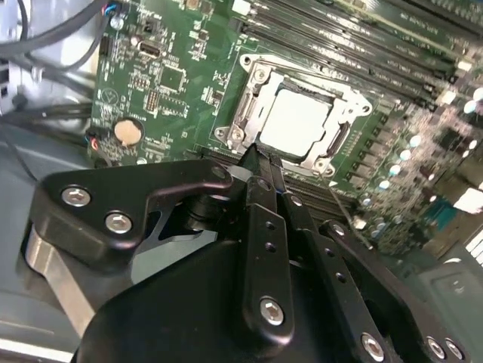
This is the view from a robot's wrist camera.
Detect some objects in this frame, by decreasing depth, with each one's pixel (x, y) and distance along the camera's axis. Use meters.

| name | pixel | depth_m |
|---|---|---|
| black cable | [70, 138] | 0.252 |
| black cable | [99, 151] | 0.239 |
| black cable | [35, 119] | 0.237 |
| black cable | [47, 113] | 0.234 |
| black cable | [84, 91] | 0.233 |
| black memory slot | [406, 90] | 0.213 |
| green circuit board | [171, 74] | 0.212 |
| black cable | [24, 22] | 0.209 |
| black memory slot | [367, 54] | 0.202 |
| black memory slot | [367, 35] | 0.196 |
| black memory slot | [453, 24] | 0.189 |
| black cable | [63, 30] | 0.150 |

